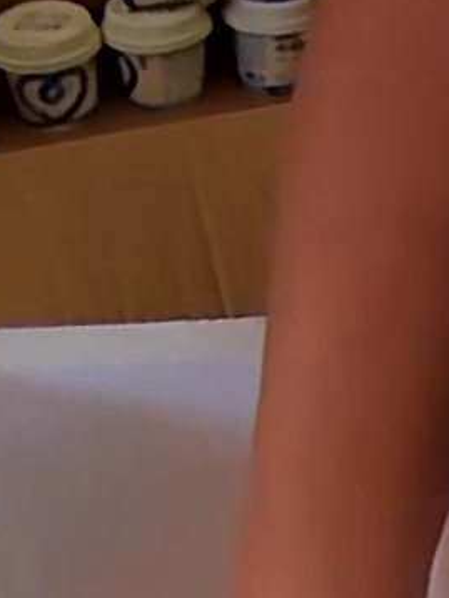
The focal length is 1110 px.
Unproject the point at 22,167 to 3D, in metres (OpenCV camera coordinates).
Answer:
(-0.080, -0.052, 0.448)

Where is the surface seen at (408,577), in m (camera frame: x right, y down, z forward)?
(0.041, 0.062, 0.244)

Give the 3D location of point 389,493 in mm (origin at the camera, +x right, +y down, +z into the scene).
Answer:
(37, 43, 245)

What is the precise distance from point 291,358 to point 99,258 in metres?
0.203

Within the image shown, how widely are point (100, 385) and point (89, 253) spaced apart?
0.129 meters

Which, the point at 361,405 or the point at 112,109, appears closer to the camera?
the point at 361,405

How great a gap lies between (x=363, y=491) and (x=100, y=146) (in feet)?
0.810

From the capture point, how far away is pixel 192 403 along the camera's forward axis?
0.322 metres

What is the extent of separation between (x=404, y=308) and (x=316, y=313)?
0.067 feet

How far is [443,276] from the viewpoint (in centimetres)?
25.5

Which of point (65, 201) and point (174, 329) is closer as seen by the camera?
point (174, 329)

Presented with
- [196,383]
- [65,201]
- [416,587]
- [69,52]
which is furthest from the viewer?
[69,52]

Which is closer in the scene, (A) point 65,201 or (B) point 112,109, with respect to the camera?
(A) point 65,201

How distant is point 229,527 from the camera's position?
31.9 cm

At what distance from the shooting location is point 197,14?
71.2 centimetres

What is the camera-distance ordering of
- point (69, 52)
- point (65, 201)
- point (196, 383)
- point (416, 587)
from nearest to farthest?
1. point (416, 587)
2. point (196, 383)
3. point (65, 201)
4. point (69, 52)

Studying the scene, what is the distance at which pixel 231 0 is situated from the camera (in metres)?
0.713

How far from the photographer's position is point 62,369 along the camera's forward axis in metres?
0.328

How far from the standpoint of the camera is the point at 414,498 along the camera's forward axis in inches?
9.70

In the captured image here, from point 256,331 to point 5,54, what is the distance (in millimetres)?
439

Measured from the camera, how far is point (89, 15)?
724 mm

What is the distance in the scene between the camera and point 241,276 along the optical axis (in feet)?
1.462

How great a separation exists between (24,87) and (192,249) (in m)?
0.312
